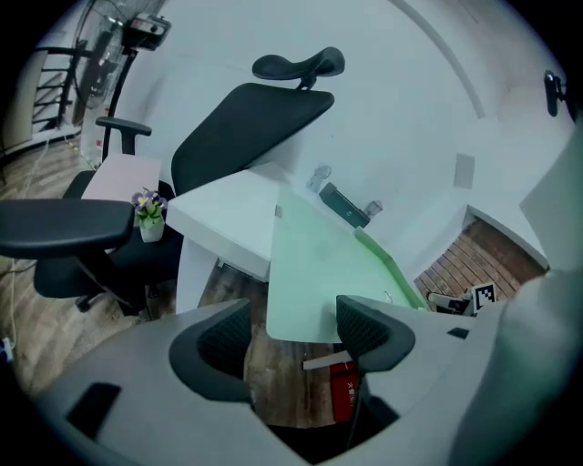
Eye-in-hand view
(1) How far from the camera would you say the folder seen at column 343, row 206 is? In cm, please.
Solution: 56.1 cm.
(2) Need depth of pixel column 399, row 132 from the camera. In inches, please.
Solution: 19.5 in.
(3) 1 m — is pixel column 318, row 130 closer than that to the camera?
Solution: Yes.
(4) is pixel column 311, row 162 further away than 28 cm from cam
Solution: Yes.
